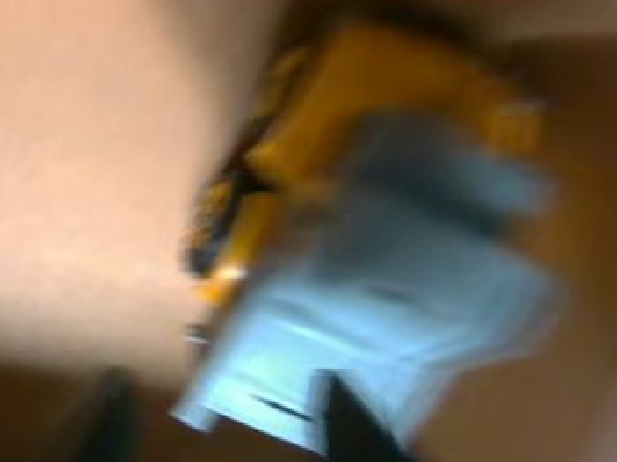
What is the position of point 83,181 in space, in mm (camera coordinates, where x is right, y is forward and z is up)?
(-70, 169, 15)

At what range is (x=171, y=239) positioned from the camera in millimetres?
180

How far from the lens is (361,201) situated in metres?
0.10

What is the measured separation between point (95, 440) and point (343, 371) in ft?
0.19

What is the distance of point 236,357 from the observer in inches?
4.53

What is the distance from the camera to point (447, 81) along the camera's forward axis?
0.13m

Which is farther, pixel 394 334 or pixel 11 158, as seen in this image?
pixel 11 158

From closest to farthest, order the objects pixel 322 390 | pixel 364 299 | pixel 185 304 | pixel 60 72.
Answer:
pixel 322 390 < pixel 364 299 < pixel 60 72 < pixel 185 304

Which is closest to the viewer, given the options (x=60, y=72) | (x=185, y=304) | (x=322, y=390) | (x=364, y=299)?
(x=322, y=390)

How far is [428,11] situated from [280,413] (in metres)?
0.10

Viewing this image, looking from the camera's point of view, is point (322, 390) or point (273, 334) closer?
point (322, 390)

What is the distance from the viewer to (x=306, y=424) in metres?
0.12

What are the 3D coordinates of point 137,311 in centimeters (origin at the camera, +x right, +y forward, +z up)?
(-5.7, 18.5, -2.7)

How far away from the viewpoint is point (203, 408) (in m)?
0.12

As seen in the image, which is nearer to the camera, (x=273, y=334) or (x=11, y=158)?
(x=273, y=334)

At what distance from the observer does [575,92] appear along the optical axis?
0.14 metres

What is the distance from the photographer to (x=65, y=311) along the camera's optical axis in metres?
0.18

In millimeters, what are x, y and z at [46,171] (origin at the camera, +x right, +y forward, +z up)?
(-81, 166, 18)

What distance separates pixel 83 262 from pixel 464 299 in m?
0.12

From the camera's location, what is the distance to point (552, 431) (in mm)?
126

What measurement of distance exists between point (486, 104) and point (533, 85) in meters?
0.03

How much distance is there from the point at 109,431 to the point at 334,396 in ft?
0.11

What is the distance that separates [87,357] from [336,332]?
0.11m
